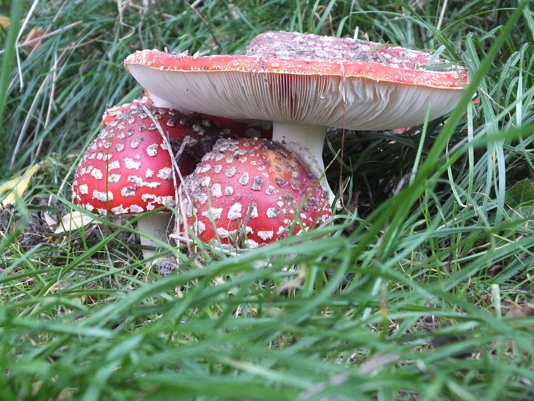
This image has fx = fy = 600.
<question>How long would a straight line from the white mushroom stem at (304, 147) to the mushroom cluster at (228, 109) be?</question>
<answer>1.6 in</answer>
<question>Give me the range from the camera to the white mushroom stem at (304, 147).</question>
<answer>10.9 in</answer>
<question>What size is the mushroom cluster at (228, 109) along its longest edge?</question>
<answer>6.8 in</answer>
